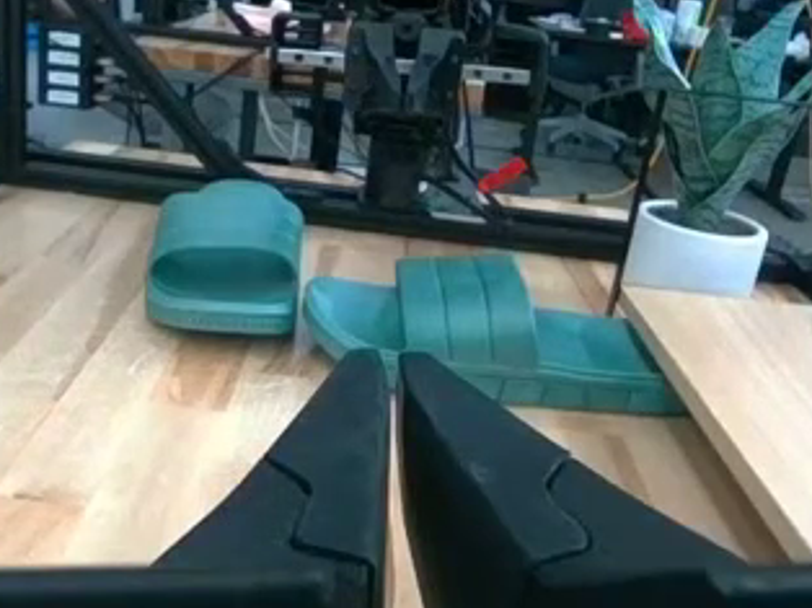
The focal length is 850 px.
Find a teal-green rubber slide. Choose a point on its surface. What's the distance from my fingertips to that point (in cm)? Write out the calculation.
Where the fingertips would meet: pixel (411, 381), depth ≈ 10.9 cm
Teal-green rubber slide: pixel (221, 288), depth ≈ 53.7 cm
Forward = object depth − fingertip depth = 53.7 − 10.9 = 42.8 cm
Right of the fingertips ≈ -7.9 cm
Down from the fingertips ≈ 1.4 cm
Total distance = √(forward² + right² + down²) = √(42.8² + (-7.9)² + 1.4²) = 43.5 cm
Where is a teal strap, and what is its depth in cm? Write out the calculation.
Location: (464, 296)
Edges: (402, 317), (531, 309)
Apparent span = √((531 − 402)² + (317 − 309)²) = 129 px
Real span ≈ 7.5 cm
Distance = focal length × real span / apparent span = 850 × 7.5 / 129 = 49.4 cm
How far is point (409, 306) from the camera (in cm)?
49.6
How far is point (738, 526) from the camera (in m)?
0.404
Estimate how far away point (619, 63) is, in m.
4.552
